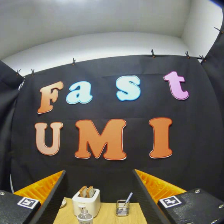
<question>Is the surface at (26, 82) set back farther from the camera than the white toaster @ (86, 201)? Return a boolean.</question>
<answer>True</answer>
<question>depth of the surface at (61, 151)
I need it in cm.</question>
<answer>82.6</answer>
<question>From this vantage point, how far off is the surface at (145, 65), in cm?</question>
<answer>102.6</answer>
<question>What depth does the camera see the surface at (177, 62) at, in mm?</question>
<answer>982</answer>
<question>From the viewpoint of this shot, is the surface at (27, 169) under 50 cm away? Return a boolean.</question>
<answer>False</answer>
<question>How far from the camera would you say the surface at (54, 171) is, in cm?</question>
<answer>78.0</answer>
